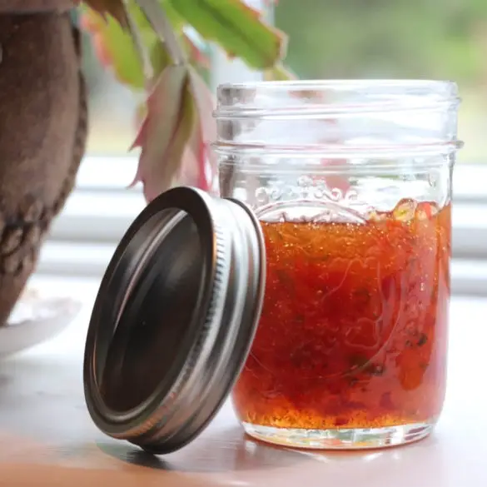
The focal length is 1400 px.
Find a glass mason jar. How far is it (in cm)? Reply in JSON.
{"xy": [344, 255], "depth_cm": 36.5}
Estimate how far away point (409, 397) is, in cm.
37.1
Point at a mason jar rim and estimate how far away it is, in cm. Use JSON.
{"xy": [330, 97], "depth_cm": 38.4}
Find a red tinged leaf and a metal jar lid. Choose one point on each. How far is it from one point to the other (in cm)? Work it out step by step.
Red tinged leaf: pixel (177, 135), depth ≈ 43.5 cm
Metal jar lid: pixel (173, 320), depth ≈ 36.8 cm
Offset across the image ≈ 5.4 cm
Depth offset = 43.5 - 36.8 = 6.7 cm
Distance = √(offset across the image² + depth offset²) = √(5.4² + 6.7²) = 8.6 cm
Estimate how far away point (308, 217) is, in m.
0.375
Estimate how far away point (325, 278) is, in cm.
36.4
